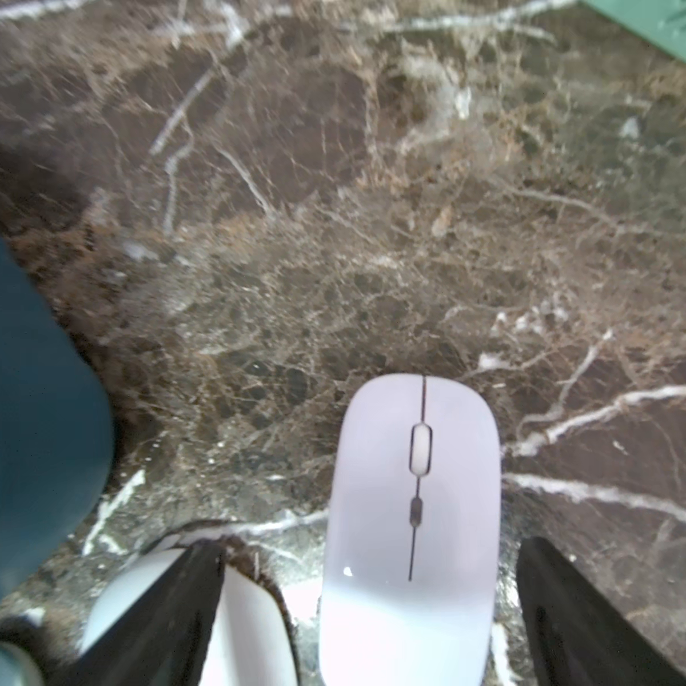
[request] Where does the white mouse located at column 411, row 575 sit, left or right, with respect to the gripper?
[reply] Right.
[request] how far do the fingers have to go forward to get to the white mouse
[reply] About 1.8 centimeters.
